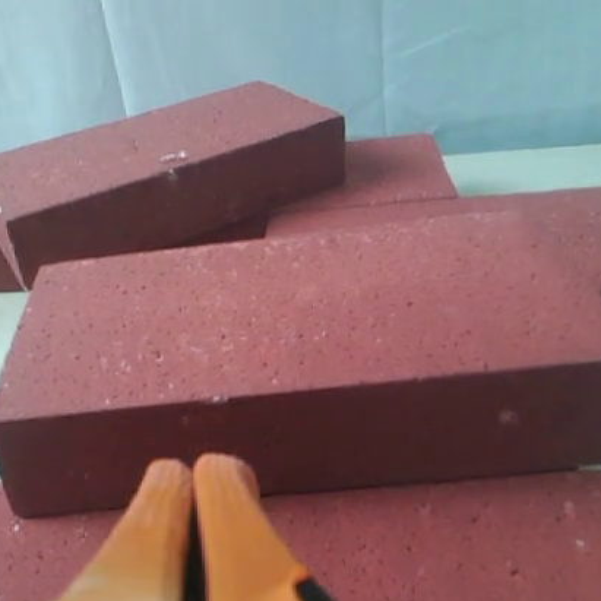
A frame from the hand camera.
Report the depth value at the top brick located at <319, 337>. Roughly is fine.
28 centimeters.

The tilted brick located at <160, 176> is to the right of the end effector, true? Write 1 for yes and 0 for no.
0

Is the top brick located at <319, 337> to the gripper's left or to its right?
Should be right.

How far must the end effector move forward until its tips are level with the tilted brick located at <160, 176>? Roughly is fine.
34 centimeters more.

